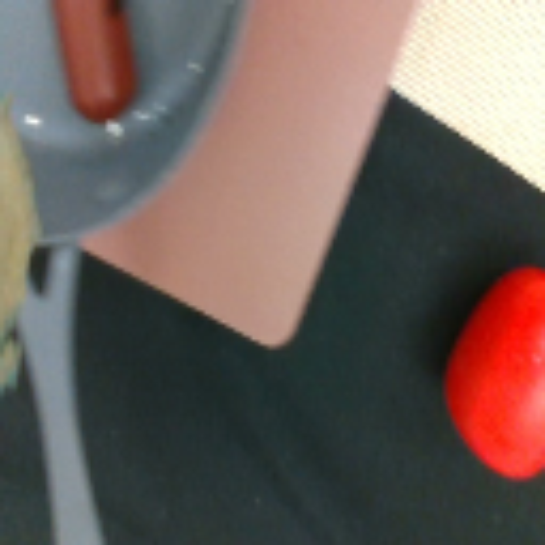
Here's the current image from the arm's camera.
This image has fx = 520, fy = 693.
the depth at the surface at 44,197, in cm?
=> Roughly 15.0 centimeters.
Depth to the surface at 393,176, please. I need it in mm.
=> 215 millimeters.
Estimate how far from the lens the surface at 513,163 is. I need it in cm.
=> Close to 21.6 centimeters.
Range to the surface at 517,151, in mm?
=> 214 millimeters, roughly.
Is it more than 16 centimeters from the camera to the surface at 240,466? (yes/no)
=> Yes.
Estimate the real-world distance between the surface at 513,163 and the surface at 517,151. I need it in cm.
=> ~0.4 centimeters
